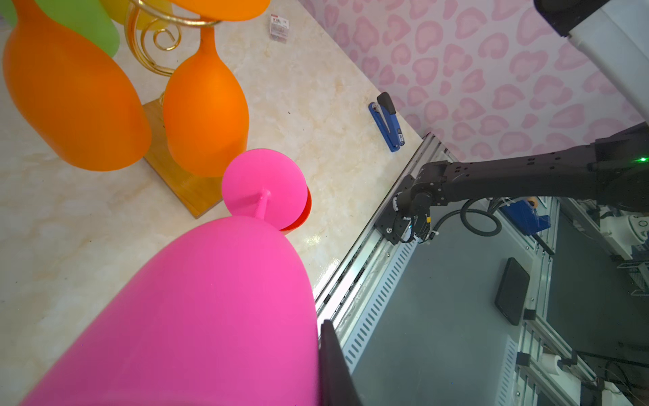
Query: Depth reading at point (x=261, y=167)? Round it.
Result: 16 cm
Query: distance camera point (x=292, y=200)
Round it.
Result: 16 cm
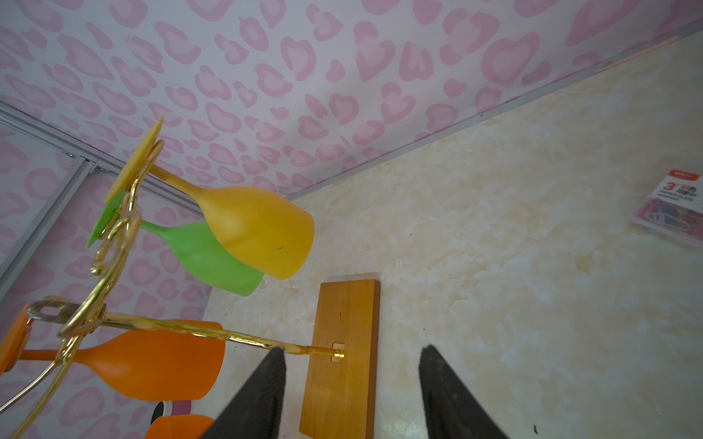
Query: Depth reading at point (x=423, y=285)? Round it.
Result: 37 cm
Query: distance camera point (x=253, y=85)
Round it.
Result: 45 cm
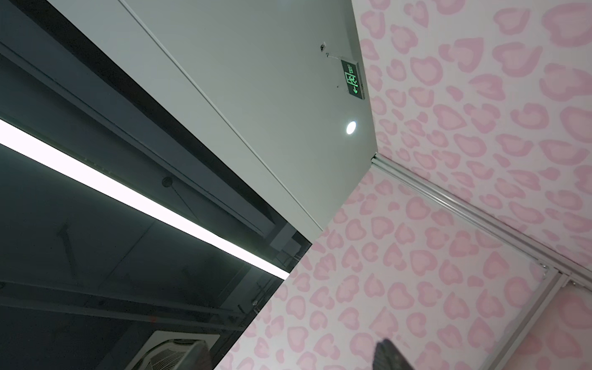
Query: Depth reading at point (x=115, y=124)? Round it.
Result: 183 cm
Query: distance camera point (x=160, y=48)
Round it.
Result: 140 cm
